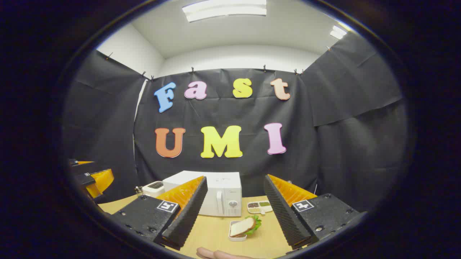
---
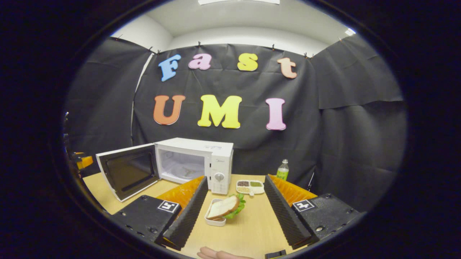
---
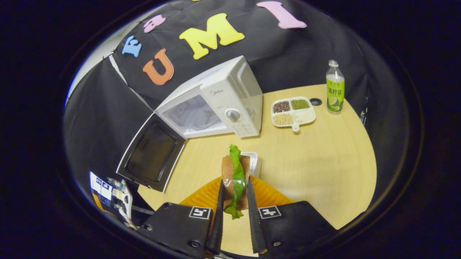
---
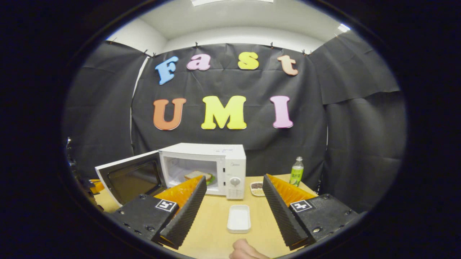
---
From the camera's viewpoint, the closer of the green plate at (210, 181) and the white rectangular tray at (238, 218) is the white rectangular tray.
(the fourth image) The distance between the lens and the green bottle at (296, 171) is 19 inches.
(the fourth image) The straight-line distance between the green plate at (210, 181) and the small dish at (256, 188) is 10 inches.
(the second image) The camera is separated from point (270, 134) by 34 inches.
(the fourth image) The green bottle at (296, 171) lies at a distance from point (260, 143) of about 16 inches.
